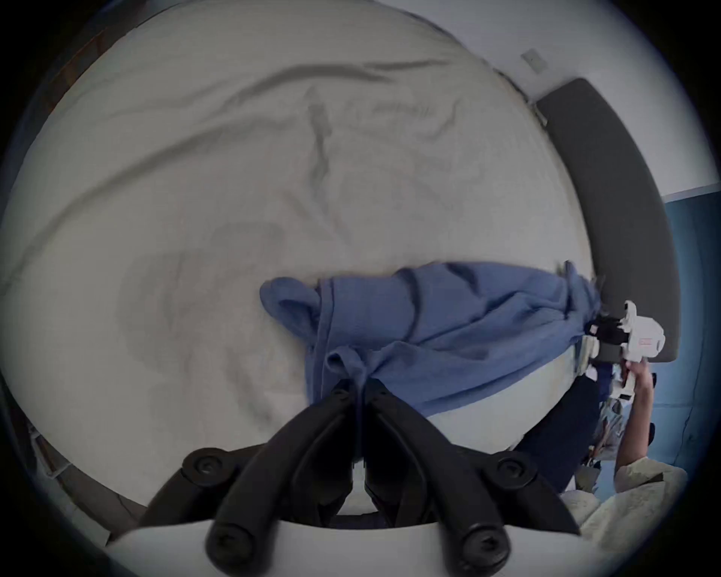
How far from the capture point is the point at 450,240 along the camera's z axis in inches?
8.14

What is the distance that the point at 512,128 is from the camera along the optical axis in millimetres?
342

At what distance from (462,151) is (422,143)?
8.0cm

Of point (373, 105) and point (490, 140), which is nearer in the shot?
point (373, 105)

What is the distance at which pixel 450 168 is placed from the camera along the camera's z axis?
0.219 meters

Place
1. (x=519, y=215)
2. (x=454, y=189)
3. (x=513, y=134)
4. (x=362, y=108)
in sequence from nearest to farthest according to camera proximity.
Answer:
(x=362, y=108), (x=454, y=189), (x=519, y=215), (x=513, y=134)

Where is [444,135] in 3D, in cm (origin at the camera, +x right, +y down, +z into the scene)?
(11.3, -20.8, 22.6)

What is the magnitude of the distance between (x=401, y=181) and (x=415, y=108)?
0.145 m

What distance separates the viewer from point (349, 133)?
17.2 centimetres

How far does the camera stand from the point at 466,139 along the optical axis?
24.7 centimetres

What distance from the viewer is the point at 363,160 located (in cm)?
17.5

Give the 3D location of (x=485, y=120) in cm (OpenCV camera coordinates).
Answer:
(25.3, -34.4, 29.3)

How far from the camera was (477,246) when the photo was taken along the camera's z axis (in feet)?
0.726

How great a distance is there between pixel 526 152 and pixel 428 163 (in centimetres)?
39.3

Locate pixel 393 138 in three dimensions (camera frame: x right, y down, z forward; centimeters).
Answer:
(3.5, -16.1, 19.0)

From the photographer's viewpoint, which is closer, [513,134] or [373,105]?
[373,105]

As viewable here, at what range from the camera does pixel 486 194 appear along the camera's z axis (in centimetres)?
24.4

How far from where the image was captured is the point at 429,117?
0.721 feet

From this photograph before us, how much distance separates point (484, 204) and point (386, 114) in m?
0.168

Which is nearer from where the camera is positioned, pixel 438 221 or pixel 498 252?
pixel 438 221

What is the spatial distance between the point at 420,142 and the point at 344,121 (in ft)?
0.303

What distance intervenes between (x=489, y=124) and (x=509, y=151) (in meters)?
0.070

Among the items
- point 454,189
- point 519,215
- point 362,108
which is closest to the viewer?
point 362,108
